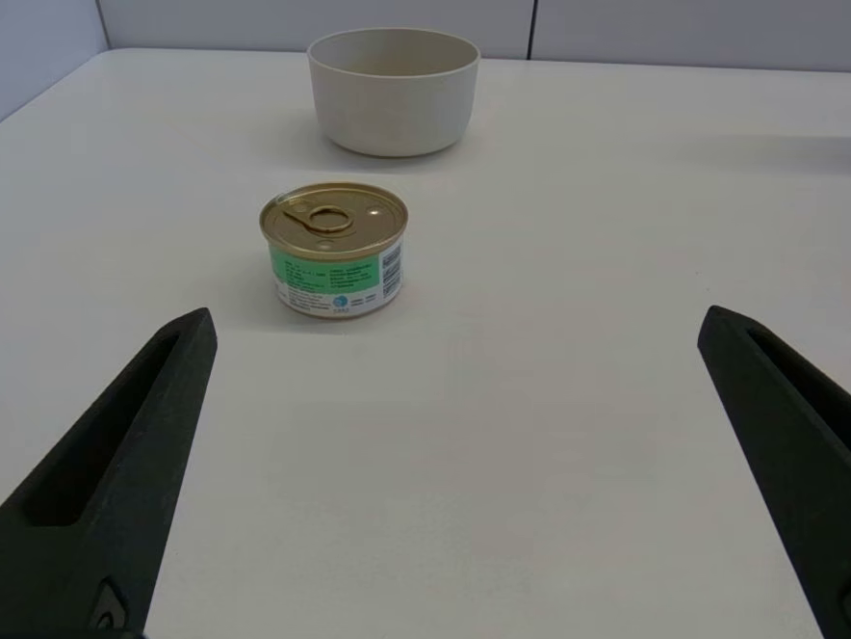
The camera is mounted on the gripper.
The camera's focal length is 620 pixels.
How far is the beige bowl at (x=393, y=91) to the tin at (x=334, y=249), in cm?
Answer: 15.2cm
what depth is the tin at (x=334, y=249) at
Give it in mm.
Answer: 272mm
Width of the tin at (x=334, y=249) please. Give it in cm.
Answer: 6.0cm
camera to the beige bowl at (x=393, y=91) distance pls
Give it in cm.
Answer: 37.2cm
